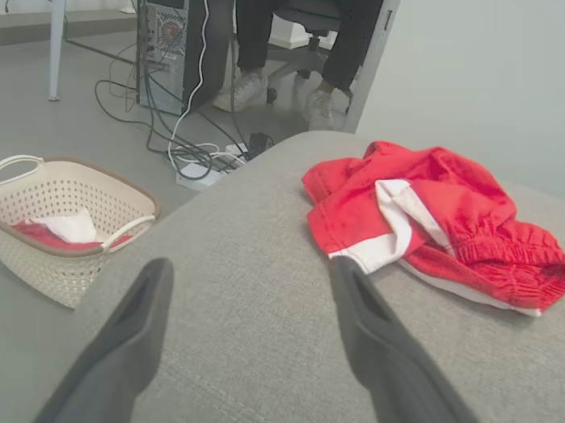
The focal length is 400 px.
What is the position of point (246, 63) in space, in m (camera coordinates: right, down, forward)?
(-0.154, -0.622, 1.707)

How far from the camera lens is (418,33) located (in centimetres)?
77.6

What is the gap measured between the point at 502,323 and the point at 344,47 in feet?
4.966

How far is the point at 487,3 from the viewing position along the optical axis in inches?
28.05

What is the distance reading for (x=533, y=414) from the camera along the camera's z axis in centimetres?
22.7

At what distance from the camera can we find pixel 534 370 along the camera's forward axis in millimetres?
250

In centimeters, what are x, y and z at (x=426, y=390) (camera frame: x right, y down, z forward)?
(2.4, 3.0, 6.6)

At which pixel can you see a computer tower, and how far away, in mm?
(173, 38), 1400 mm

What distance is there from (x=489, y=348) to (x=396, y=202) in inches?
4.82

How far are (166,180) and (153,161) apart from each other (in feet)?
0.395

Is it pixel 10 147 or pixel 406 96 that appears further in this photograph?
pixel 10 147

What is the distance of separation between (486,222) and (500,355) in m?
0.103

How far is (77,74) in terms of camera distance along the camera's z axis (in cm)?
170.4

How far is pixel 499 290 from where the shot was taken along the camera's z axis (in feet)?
0.882

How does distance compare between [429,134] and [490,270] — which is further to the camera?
[429,134]

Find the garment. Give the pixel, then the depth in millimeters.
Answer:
[436,224], 297 millimeters

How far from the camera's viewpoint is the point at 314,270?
0.976 feet

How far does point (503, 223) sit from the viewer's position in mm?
329

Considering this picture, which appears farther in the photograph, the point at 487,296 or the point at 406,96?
the point at 406,96
